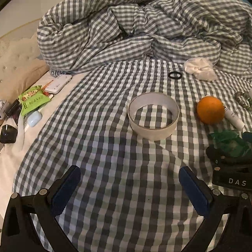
I'd like the distance from the camera to the tape roll at pixel [153, 115]. I need it in cm. Answer in a sentence. -> The camera is 20.8 cm from the tape roll at pixel [153, 115].
Could you tell me how far apart the phone at pixel [58, 84] and the tape roll at pixel [153, 115] really are? I need it in cm. Tell me briefly. -> 34.5 cm
Find the depth of the green packet at pixel [34, 99]. I need it in cm. Tell me briefly. -> Close to 27.8 cm.
distance from camera to the phone at pixel [58, 84]? I need it in cm. Tell me briefly. -> About 35.4 cm from the camera.
How far back from the lens is the rumpled checked duvet at pixel [153, 32]? I need it in cm. Tell me briefly. -> Approximately 31.1 cm.
